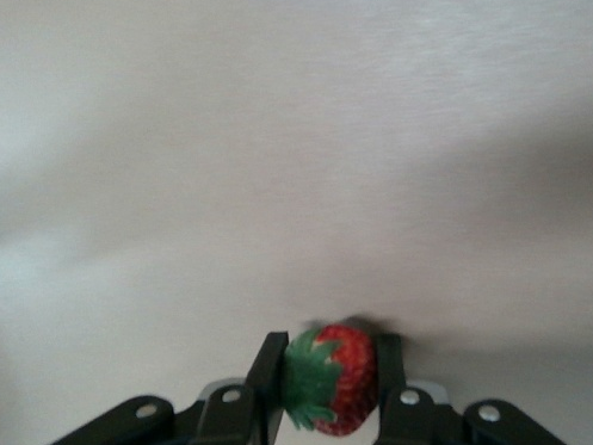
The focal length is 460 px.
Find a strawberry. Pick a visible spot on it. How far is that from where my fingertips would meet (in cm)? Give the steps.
Where the fingertips would meet: at (335, 362), depth ≈ 16.4 cm
Strawberry: at (329, 391), depth ≈ 13.1 cm
Ahead = object depth − fingertip depth = 13.1 − 16.4 = -3.3 cm
Right of the fingertips ≈ 0.1 cm
Down from the fingertips ≈ -0.4 cm
Total distance = √(ahead² + right² + down²) = √((-3.3)² + 0.1² + (-0.4)²) = 3.3 cm
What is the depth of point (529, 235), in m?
0.125
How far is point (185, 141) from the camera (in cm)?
16.9
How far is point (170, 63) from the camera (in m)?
0.166
